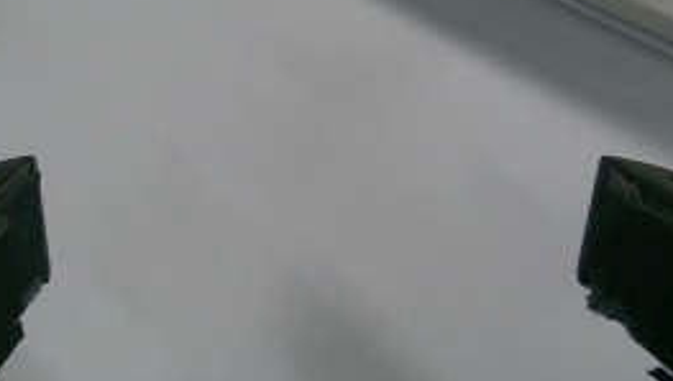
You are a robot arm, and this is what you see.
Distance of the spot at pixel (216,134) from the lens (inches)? Approximately 7.6 in.
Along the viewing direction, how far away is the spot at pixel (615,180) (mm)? Approximately 89 mm.
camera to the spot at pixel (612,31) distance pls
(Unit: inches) 9.0 in from the camera.
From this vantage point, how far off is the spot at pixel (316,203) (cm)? Close to 18.2 cm.
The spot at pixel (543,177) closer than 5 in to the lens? No
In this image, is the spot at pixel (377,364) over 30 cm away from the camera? No
